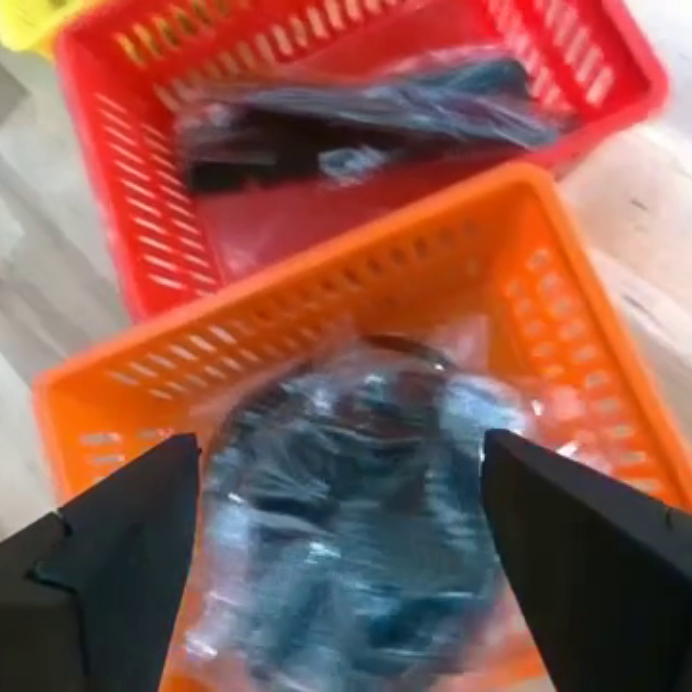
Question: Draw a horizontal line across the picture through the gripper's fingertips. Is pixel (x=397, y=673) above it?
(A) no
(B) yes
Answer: A

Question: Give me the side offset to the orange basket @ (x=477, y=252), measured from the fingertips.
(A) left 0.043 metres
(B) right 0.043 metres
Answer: B

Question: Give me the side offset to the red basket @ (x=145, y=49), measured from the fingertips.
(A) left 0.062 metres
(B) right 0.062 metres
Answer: A

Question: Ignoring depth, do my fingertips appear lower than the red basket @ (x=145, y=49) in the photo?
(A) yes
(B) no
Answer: A

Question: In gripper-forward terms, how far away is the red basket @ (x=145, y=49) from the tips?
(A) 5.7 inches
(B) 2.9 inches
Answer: A

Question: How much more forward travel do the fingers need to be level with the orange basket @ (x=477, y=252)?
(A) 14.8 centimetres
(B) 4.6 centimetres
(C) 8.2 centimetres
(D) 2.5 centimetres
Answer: C

